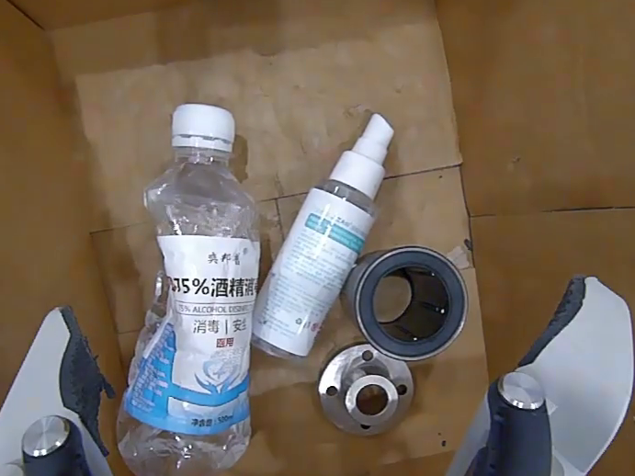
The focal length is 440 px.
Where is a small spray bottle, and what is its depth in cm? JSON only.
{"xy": [318, 252], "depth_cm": 23.4}
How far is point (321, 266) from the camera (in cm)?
23.4
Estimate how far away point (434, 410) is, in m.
0.286
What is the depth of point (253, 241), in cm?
21.9
